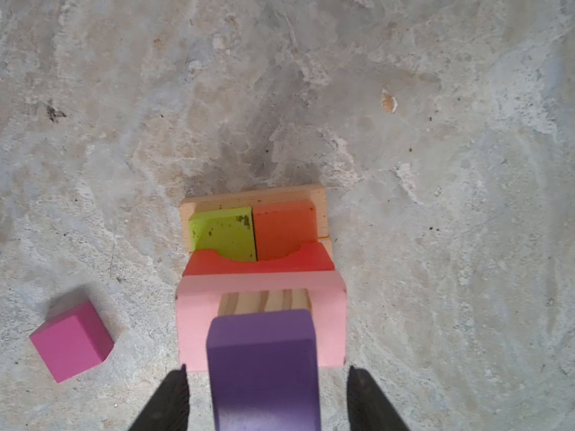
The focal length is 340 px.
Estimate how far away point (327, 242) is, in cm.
17.9
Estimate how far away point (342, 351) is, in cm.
12.2
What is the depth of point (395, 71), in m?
0.180
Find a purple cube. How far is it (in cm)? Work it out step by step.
Pixel: (265, 398)
Opposite edges: (210, 384), (318, 374)
Size in the image = √((318 - 210)² + (384 - 374)²) = 108 px
Physical size ≈ 2.9 cm
Distance = focal length · physical size / size in the image = 340 · 2.9 / 108 = 9.1 cm
